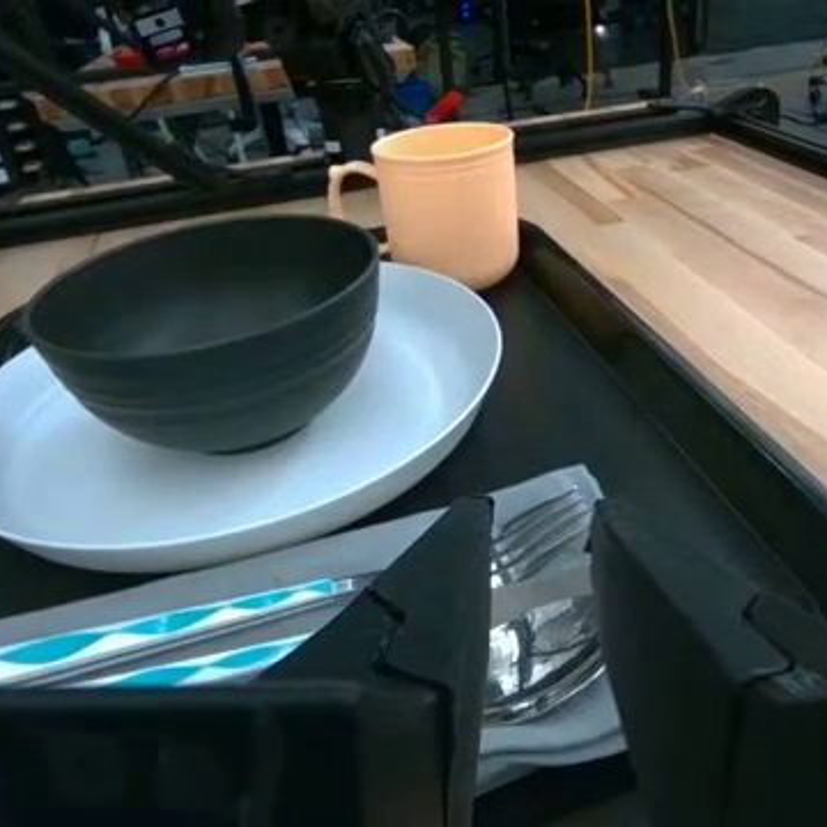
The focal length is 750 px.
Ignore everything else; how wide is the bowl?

0.126 m.

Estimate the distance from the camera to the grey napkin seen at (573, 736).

0.201 m.

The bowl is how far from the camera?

0.373 m.

